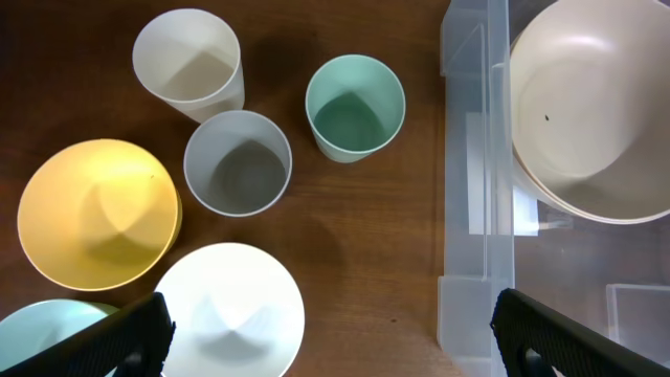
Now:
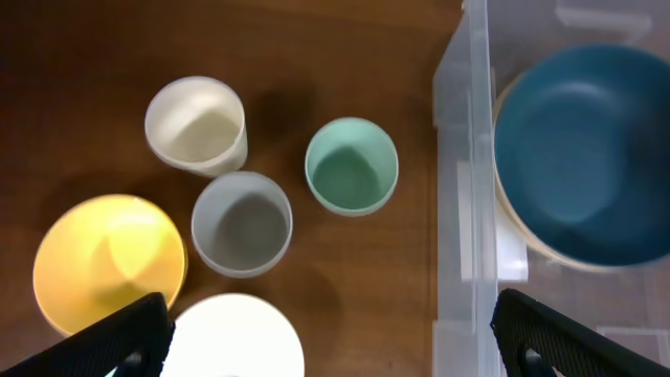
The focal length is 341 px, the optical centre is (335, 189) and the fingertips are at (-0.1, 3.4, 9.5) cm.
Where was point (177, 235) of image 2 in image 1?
[171, 184]
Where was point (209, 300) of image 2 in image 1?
[206, 248]
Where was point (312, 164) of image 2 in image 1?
[313, 108]
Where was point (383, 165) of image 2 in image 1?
[388, 108]
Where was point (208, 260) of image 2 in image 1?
[202, 202]
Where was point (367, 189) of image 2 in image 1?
[371, 133]
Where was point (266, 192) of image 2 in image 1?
[264, 137]
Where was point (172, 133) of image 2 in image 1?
[164, 75]
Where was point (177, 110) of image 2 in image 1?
[170, 49]
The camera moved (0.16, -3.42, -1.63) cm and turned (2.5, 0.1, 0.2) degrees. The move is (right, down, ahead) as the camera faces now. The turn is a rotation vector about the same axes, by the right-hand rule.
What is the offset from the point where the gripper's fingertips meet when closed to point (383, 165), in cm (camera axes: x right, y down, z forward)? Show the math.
Same point in image 1: (388, 108)
Lens distortion: small
Corrected for the turn = (388, 108) rotated by (-2.5, -0.1, -0.2) degrees = (387, 123)
Shift in y = 123 − 165 = -42 px
Pixels from centre = 123 − 189 = -66 px
Depth = (focal length × move down − pixels from centre × move ahead) ÷ shift = (341 × (-3.42) − (-66) × (-1.63)) ÷ (-42) = (-1166.22 − 107.58) ÷ (-42) = -1273.8 ÷ (-42) = 30.3 cm
Right of the camera = (x − centre x) × depth ÷ focal length = (383 − 335) × 30.3 ÷ 341 = 4.3 cm
Down from the camera = (y − centre y) × depth ÷ focal length = (165 − 189) × 30.3 ÷ 341 = -2.1 cm
Offset = (right, down, depth) − fingertips = (4.3, -2.1, 30.3) − (-0.1, 3.4, 9.5) = (4.4, -5.5, 20.8) cm
If I closed now, would that point be between the fingertips? no
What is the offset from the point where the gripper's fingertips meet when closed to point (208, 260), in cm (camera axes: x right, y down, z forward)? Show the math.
Same point in image 1: (202, 202)
Lens distortion: small
Corrected for the turn = (202, 202) rotated by (-2.5, -0.1, -0.2) degrees = (201, 217)
Shift in y = 217 − 260 = -43 px
Pixels from centre = 217 − 189 = 28 px
Depth = (focal length × move down − pixels from centre × move ahead) ÷ shift = (341 × (-3.42) − 28 × (-1.63)) ÷ (-43) = (-1166.22 − (-45.64)) ÷ (-43) = -1120.58 ÷ (-43) = 26.1 cm
Right of the camera = (x − centre x) × depth ÷ focal length = (208 − 335) × 26.1 ÷ 341 = -9.7 cm
Down from the camera = (y − centre y) × depth ÷ focal length = (260 − 189) × 26.1 ÷ 341 = 5.4 cm
Offset = (right, down, depth) − fingertips = (-9.7, 5.4, 26.1) − (-0.1, 3.4, 9.5) = (-9.6, 2.0, 16.6) cm
If I closed now, would that point be between the fingertips? no
